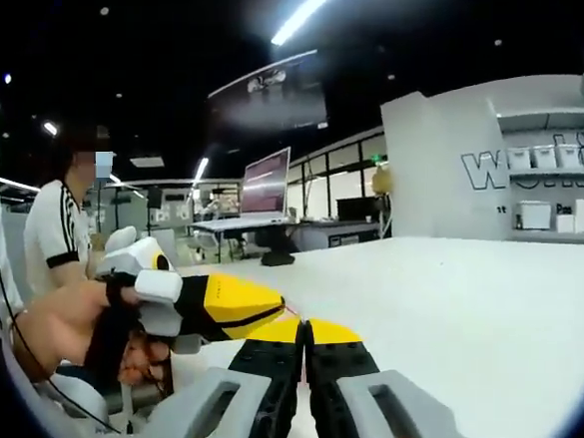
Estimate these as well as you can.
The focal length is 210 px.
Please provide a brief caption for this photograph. Yellow-tipped grippers over a white table
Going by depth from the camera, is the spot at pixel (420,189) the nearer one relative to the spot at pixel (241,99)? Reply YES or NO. NO
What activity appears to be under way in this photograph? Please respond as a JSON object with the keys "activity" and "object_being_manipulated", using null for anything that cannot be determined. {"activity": "holding hand-held grippers with yellow and black tips over a white table", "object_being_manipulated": null}
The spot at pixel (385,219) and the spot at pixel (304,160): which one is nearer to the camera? the spot at pixel (385,219)
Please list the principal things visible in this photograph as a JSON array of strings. ["yellow and black gripper fingers", "hand-held device with a yellow and black tip", "hand with a black strap", "person in a white shirt with black stripes", "white table", "screen", "white shelves", "white bins", "wall lettering", "ceiling lights"]
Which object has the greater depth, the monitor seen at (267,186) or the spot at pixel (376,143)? the spot at pixel (376,143)
